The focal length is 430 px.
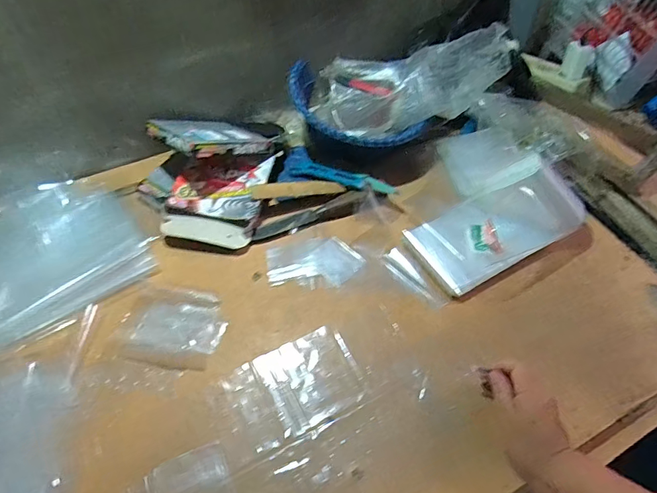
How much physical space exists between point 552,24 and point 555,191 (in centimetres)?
43.1

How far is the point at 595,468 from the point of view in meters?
0.415

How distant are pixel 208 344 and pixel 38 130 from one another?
42.6 centimetres

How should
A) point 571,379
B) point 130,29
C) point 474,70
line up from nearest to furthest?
point 571,379
point 130,29
point 474,70

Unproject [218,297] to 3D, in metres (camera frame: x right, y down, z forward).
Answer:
(-0.153, 0.070, 0.594)

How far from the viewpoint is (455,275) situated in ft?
1.980

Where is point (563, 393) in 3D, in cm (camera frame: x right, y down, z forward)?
(28.6, 17.9, 52.1)

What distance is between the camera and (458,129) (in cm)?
80.4

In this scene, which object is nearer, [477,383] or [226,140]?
[477,383]

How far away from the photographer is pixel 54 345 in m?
0.543

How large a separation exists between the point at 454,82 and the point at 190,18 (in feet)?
1.356

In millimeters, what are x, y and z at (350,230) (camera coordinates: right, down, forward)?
(35, -24, 668)

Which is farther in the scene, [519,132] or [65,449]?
[519,132]

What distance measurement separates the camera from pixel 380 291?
0.603 meters

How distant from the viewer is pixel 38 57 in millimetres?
570

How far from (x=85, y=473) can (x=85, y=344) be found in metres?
0.156

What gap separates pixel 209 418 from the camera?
503 millimetres

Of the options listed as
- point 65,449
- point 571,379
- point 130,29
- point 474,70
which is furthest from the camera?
point 474,70

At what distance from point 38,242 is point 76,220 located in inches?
2.32

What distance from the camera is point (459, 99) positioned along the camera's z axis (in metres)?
0.686

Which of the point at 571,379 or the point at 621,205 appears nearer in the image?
the point at 571,379

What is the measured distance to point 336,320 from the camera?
573mm

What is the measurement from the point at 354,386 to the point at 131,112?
1.736ft
